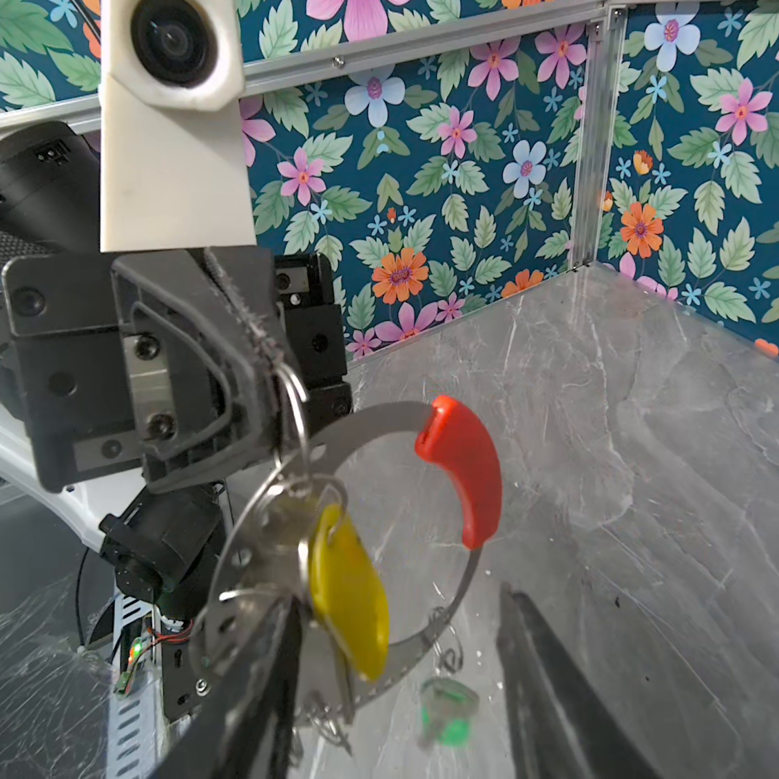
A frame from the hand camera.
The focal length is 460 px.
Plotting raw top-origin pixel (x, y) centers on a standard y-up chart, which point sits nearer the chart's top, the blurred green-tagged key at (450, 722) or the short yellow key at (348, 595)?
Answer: the blurred green-tagged key
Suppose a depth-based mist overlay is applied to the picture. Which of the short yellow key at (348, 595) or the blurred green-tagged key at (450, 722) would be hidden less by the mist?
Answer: the short yellow key
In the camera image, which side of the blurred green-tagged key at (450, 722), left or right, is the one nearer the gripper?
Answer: left
